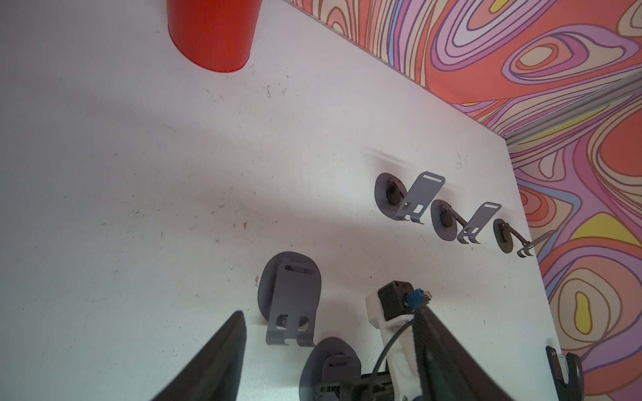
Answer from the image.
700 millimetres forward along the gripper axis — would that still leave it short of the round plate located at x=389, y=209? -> No
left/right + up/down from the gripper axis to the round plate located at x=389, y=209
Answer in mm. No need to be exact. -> 121 millimetres to the right, 113 millimetres down
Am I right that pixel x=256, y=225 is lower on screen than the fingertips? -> No
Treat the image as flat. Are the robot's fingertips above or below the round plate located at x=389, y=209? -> Below
